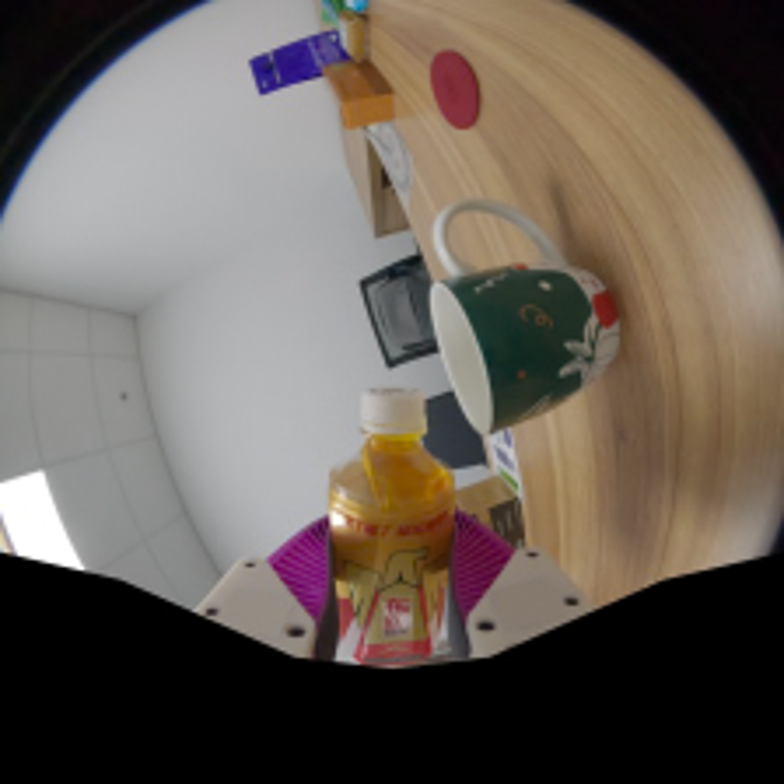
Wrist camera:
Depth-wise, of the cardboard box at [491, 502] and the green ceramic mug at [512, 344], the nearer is the green ceramic mug.
